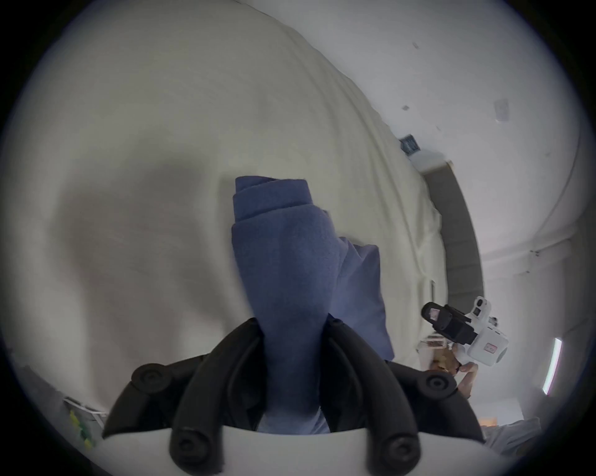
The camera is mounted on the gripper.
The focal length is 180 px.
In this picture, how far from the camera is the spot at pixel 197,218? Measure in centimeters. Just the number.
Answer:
11.4
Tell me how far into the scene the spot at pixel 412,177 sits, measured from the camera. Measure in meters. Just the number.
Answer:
0.784
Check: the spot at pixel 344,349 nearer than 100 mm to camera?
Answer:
Yes.
